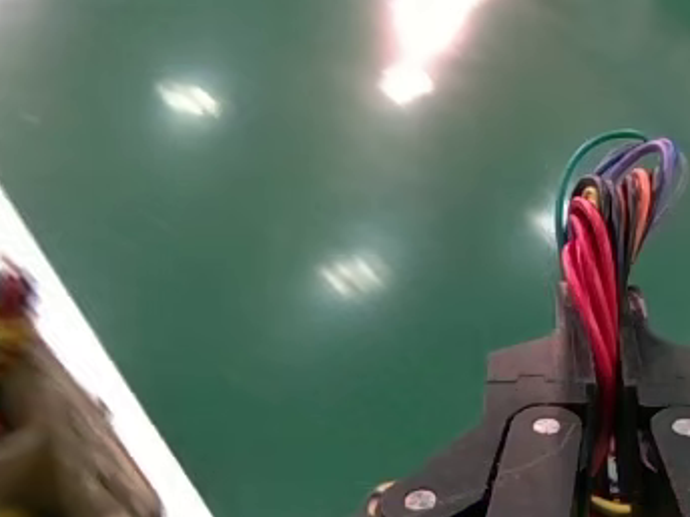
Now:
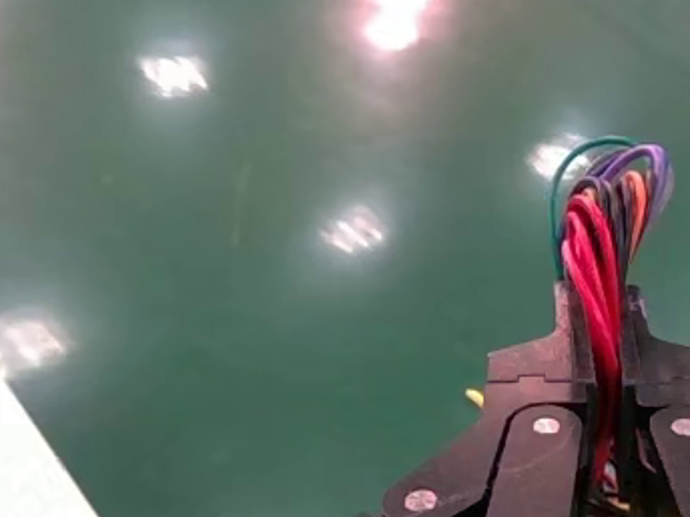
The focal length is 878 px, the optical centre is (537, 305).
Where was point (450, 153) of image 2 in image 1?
[465, 214]
